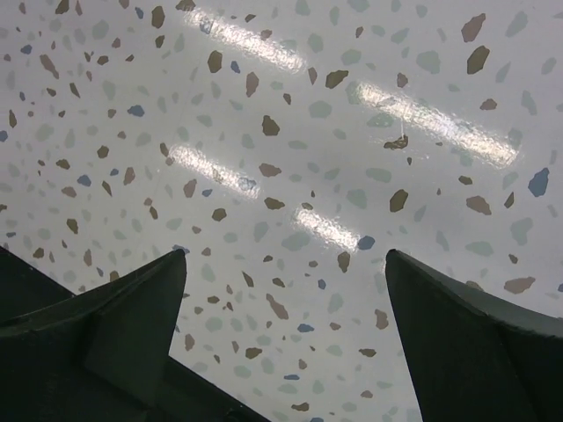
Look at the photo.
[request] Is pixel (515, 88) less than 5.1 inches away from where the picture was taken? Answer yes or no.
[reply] No
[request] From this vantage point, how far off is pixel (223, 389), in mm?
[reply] 374 millimeters
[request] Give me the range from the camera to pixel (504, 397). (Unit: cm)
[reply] 6.9 centimeters
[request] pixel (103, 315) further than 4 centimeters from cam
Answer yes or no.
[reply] Yes
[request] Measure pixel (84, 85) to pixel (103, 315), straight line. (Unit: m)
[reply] 0.353 meters
